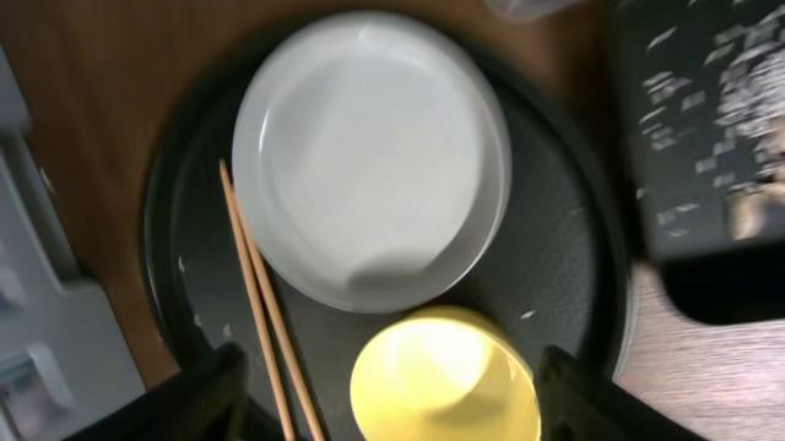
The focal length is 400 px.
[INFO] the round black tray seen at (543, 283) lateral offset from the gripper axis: 9.9 cm to the right
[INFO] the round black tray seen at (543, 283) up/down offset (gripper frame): 7.3 cm down
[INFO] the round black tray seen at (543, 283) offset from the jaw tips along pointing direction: 14.5 cm
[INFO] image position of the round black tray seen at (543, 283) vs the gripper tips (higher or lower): higher
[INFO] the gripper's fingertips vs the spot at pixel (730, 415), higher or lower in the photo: higher
